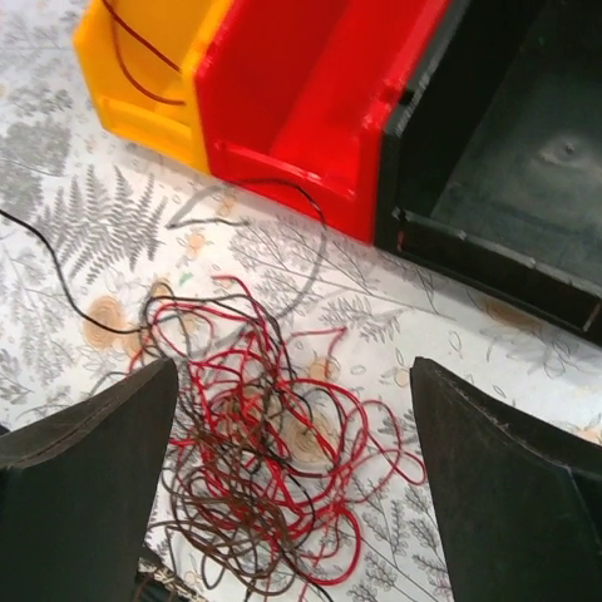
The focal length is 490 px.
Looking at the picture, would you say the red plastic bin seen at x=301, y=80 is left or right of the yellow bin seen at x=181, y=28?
Right
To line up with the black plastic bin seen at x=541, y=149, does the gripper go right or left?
Right
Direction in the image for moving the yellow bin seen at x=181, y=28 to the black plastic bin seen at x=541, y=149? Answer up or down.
Down
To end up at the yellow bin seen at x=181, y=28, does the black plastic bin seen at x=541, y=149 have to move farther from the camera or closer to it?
Farther
